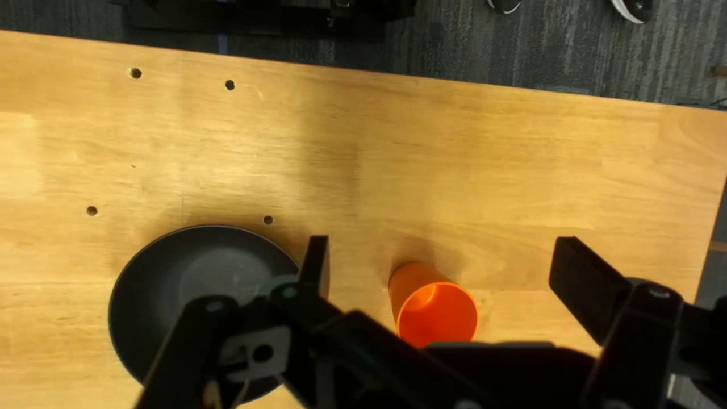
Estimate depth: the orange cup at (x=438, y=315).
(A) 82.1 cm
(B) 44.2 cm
B
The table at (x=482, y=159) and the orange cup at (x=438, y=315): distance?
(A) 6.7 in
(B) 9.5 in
A
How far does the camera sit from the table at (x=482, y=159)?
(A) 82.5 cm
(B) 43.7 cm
B
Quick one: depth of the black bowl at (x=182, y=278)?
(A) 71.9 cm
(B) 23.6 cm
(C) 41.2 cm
C
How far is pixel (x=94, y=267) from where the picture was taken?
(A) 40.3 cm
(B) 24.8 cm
A
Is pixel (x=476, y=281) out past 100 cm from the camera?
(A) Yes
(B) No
B
